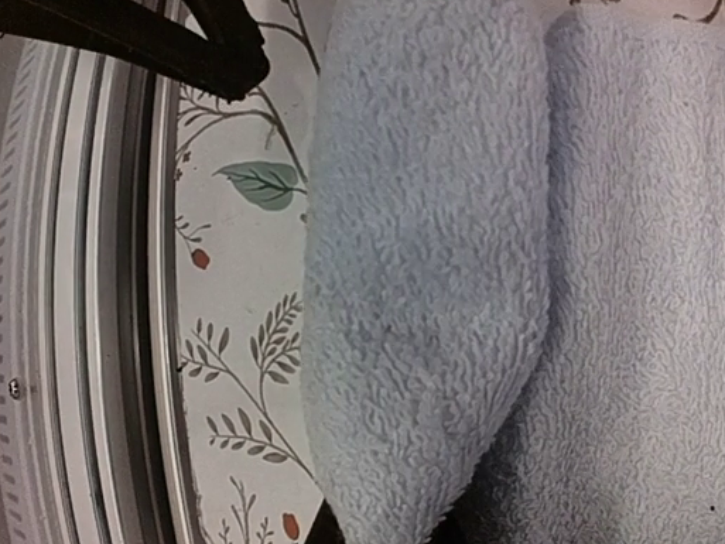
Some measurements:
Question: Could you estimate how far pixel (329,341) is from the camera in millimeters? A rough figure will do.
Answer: 77 mm

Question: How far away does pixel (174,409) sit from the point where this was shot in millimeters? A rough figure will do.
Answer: 150 mm

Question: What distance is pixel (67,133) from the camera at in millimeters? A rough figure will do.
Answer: 203 mm

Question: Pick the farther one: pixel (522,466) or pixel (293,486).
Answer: pixel (293,486)

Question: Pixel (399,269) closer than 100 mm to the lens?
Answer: yes

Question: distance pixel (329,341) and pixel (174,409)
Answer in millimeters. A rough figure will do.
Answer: 100 mm

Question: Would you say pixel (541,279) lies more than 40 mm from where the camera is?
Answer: yes

